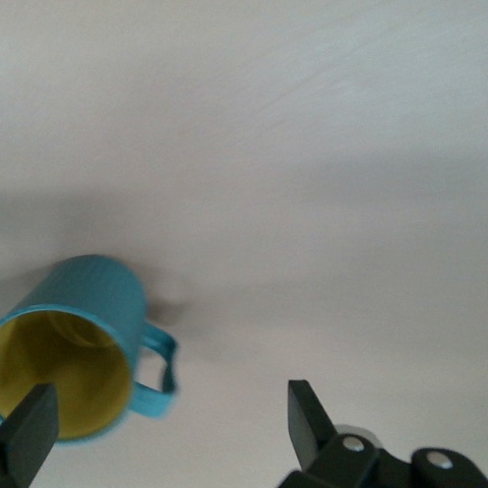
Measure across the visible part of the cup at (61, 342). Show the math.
True span ~ 9.1 cm
Endpoints: (31, 291), (112, 428)
Span in pixels = sqrt((112 - 31)**2 + (428 - 291)**2) = 159 px
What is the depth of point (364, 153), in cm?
27.4
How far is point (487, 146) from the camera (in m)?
0.275
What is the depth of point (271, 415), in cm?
32.9
